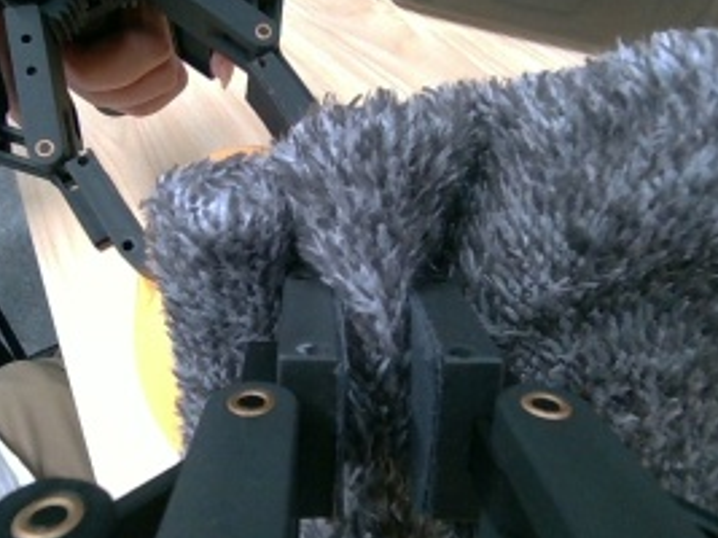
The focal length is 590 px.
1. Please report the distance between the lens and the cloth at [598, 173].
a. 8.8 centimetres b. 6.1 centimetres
a.
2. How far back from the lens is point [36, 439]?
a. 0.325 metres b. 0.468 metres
a.
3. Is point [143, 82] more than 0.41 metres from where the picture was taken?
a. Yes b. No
b.
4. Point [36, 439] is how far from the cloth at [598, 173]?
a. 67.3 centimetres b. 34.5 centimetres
b.
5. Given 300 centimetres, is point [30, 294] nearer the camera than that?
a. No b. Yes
b.
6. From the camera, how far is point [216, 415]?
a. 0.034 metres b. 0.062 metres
b.
